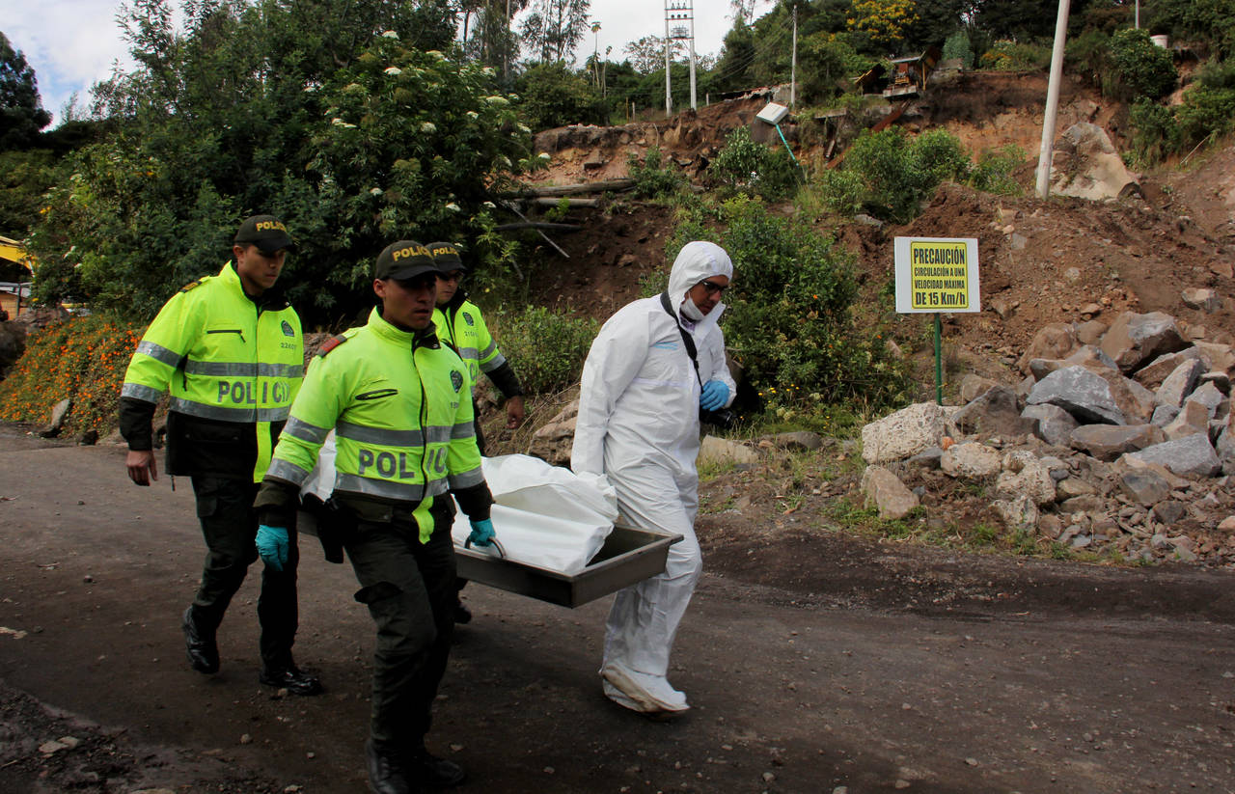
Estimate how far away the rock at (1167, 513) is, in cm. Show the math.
Edge pixels: (1153, 511), (1185, 511)
Real size ≈ 23.0 cm
Size in the image = 1185 - 1153 = 32 px
Focal length ≈ 890 px
Depth = focal length * real size / size in the image = 890 * 23.0 / 32 = 639.7 cm
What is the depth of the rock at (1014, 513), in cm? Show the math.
Edge pixels: (990, 509), (1039, 509)
Real size ≈ 35.2 cm
Size in the image = 1039 - 990 = 49 px
Depth = focal length * real size / size in the image = 890 * 35.2 / 49 = 639.3 cm
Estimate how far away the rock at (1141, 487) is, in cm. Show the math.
Edge pixels: (1119, 487), (1170, 487)
Real size ≈ 36.7 cm
Size in the image = 1170 - 1119 = 51 px
Depth = focal length * real size / size in the image = 890 * 36.7 / 51 = 640.5 cm
